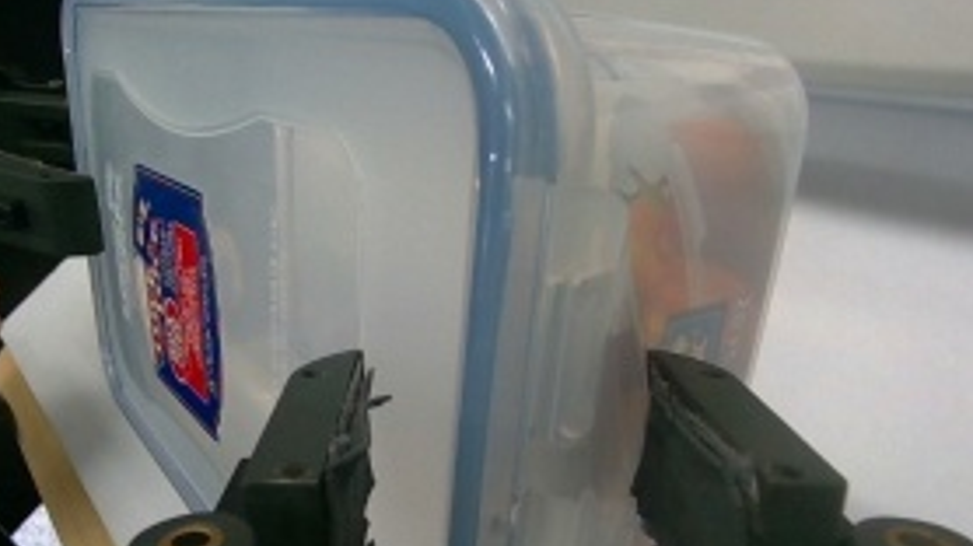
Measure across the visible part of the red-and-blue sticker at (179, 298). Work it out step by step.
Real span ≈ 7.0 cm
Endpoints: (162, 177), (197, 423)
Apparent span = √((197 − 162)² + (423 − 177)²) = 248 px
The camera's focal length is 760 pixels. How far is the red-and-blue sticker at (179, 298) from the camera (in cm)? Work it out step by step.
Depth = focal length × real span ÷ apparent span = 760 × 7.0 ÷ 248 = 21.5 cm
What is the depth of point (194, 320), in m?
0.207
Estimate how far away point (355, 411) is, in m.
0.090
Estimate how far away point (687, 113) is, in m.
0.099
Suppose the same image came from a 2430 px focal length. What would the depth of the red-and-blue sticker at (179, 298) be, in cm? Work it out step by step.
Depth = focal length × real span ÷ apparent span = 2430 × 7.0 ÷ 248 = 68.6 cm
